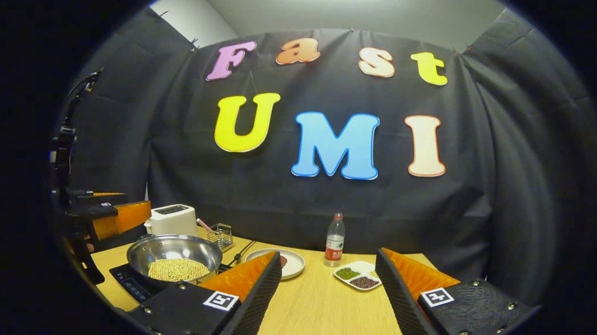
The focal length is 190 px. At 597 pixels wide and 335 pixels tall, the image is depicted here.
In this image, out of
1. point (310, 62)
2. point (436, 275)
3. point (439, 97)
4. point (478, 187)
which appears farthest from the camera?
point (310, 62)

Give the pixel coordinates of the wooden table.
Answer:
[323,323]

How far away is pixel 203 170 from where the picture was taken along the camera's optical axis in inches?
32.97

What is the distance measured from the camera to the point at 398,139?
655 millimetres

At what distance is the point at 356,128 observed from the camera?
70.2 centimetres

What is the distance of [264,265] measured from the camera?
11.8cm

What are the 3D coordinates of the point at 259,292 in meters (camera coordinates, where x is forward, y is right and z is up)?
(0.084, -0.026, -0.081)

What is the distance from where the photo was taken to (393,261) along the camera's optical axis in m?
0.105

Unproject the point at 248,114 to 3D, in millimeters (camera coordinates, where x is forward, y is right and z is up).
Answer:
(818, -240, 282)

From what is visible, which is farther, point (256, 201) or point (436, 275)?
point (256, 201)

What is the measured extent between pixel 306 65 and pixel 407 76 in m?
0.494

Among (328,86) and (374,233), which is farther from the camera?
(328,86)

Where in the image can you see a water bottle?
(333,241)

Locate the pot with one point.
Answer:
[175,247]

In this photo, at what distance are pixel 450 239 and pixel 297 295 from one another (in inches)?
25.74

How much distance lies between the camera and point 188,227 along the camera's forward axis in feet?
1.990

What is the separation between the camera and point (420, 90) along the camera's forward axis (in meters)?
0.649

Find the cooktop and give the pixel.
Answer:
[126, 281]

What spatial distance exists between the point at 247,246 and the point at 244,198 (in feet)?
0.758

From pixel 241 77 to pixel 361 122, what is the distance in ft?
2.224

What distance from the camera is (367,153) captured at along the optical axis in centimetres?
68.1

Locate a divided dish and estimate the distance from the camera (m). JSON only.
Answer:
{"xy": [358, 277], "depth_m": 0.445}
